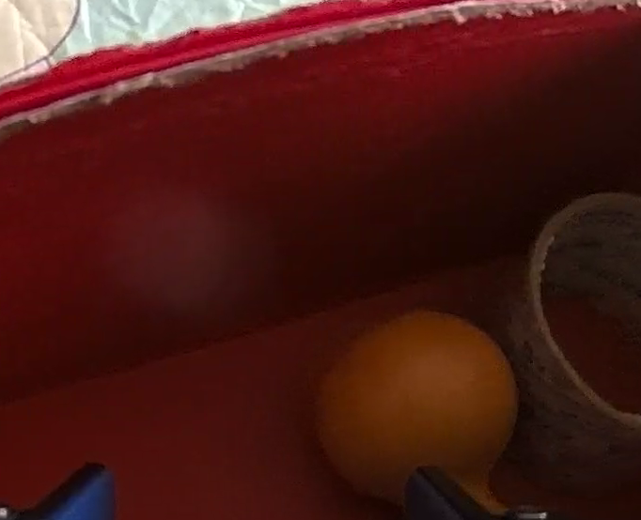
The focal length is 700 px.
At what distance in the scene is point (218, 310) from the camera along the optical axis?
21.8 centimetres

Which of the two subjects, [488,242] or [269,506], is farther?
[488,242]

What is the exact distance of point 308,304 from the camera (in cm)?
23.7

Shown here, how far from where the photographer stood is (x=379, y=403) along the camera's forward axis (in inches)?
7.14

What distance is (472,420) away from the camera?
7.19 inches

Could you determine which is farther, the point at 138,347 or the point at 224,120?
the point at 138,347

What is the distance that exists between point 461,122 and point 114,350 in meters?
0.126

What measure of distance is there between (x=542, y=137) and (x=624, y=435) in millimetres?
89

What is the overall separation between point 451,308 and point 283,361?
6.4cm

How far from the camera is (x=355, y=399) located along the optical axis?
0.604 ft

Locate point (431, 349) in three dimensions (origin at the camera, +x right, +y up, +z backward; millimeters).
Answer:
(29, -23, -183)

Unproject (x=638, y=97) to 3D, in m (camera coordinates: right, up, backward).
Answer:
(0.099, 0.052, -0.199)

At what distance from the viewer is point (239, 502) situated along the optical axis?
21.0 cm

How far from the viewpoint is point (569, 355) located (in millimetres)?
246

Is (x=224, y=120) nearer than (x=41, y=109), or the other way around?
(x=41, y=109)

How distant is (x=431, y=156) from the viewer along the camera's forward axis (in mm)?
189

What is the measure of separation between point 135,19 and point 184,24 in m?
0.026

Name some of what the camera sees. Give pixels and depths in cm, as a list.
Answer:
- red box [156,267]: 18.6 cm
